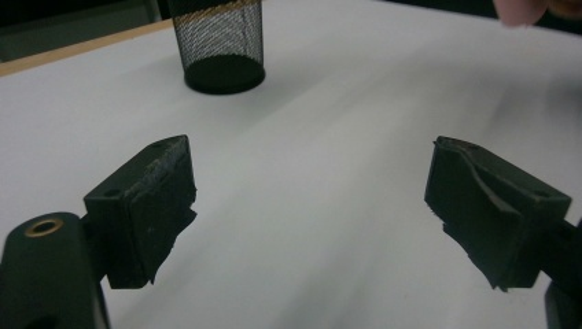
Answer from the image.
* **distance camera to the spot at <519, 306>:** 5.5 in.
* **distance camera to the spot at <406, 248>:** 6.3 in.
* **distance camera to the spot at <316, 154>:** 8.6 in.
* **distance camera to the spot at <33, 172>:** 7.9 in.
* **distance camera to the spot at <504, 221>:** 2.8 in.
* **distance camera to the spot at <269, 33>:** 16.2 in.
